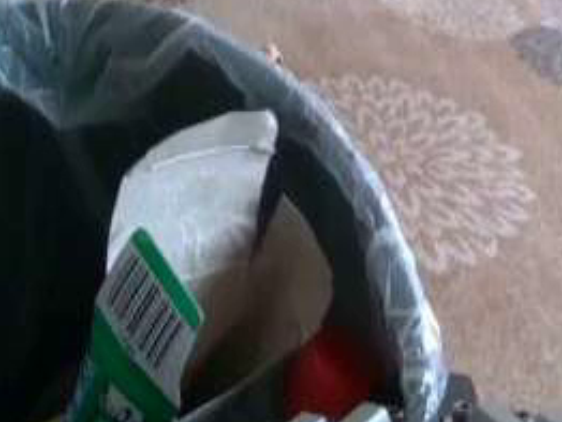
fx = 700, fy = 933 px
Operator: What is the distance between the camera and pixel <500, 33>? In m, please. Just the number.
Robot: 1.46
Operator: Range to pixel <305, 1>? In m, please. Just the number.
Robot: 1.45
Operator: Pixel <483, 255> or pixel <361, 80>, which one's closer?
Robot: pixel <483, 255>
